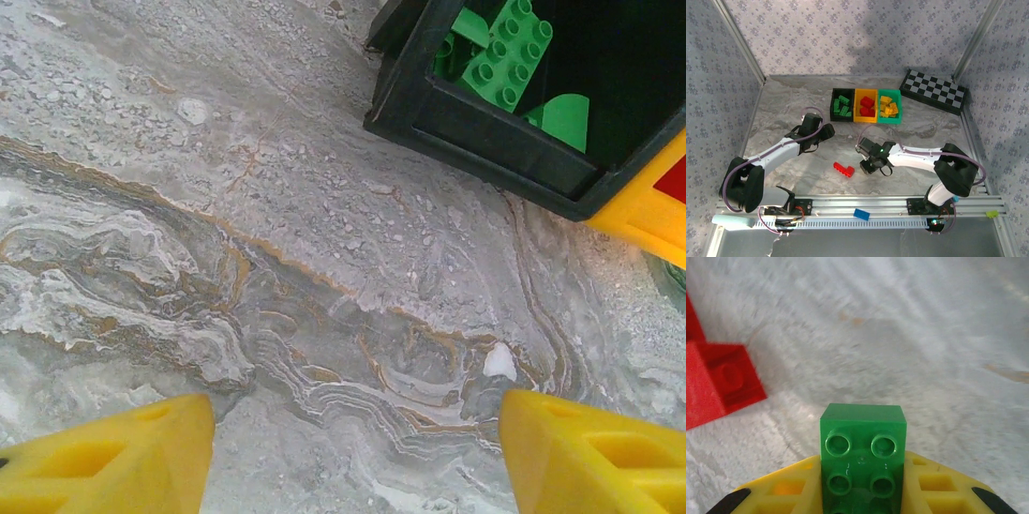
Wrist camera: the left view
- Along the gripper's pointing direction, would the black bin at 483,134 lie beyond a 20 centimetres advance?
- nope
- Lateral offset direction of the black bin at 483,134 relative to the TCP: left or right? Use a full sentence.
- Relative to the end effector, the black bin at 483,134 falls on the right.
